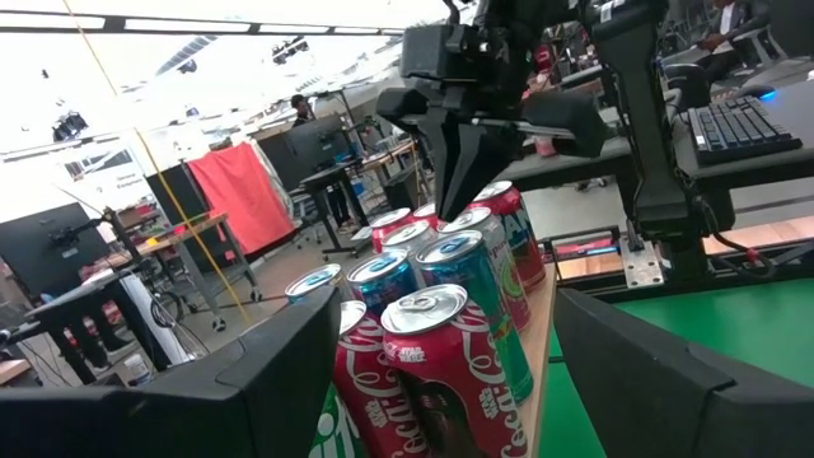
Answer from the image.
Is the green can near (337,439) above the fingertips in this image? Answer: no
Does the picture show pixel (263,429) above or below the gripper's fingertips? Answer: below
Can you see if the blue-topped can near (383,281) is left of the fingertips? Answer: yes
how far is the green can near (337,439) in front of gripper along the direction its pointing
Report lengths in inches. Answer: 2.7 in
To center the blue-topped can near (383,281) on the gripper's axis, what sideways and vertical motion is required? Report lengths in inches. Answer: 1.2 in to the left; 3.2 in down
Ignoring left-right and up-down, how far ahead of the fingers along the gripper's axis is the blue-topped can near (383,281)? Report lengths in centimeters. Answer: 17.7 cm
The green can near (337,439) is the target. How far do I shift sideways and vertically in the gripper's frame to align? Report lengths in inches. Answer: 1.9 in to the left; 4.8 in down
